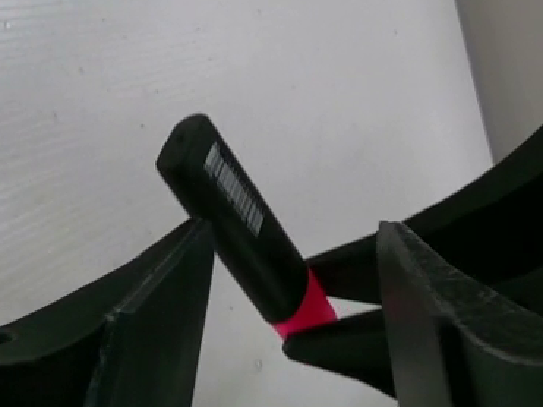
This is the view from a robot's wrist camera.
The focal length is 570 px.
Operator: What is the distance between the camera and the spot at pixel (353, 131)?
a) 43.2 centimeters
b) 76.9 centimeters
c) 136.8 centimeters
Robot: a
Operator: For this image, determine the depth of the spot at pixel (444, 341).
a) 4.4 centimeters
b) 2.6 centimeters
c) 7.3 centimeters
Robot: c
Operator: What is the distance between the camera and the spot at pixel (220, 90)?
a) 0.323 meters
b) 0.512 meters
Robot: a
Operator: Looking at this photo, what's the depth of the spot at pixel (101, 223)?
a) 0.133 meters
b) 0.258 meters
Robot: b
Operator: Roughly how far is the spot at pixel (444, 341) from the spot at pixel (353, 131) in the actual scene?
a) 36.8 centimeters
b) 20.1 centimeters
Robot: a
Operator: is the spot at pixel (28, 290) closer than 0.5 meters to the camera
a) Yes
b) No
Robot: a
